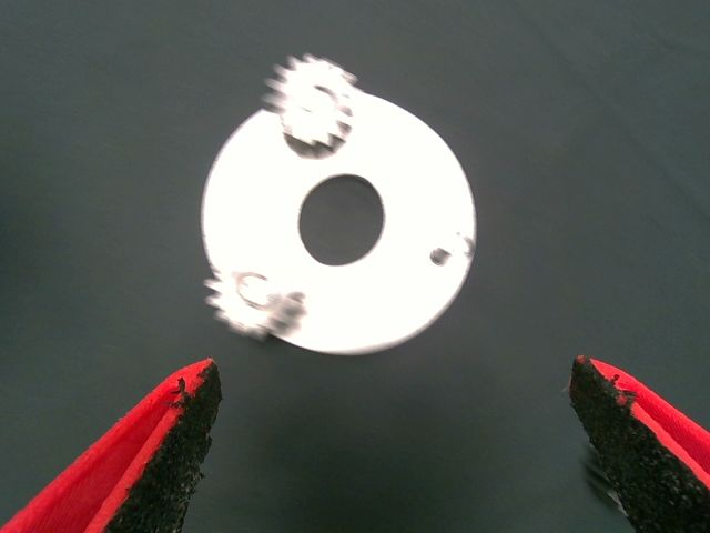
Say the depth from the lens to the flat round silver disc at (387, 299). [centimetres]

22.2 centimetres

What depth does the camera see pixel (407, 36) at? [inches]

9.2 inches

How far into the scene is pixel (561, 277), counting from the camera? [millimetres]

233 millimetres

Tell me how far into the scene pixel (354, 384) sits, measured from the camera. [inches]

8.8 inches

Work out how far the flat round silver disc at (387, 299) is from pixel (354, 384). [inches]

1.9 inches

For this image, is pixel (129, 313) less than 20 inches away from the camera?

yes

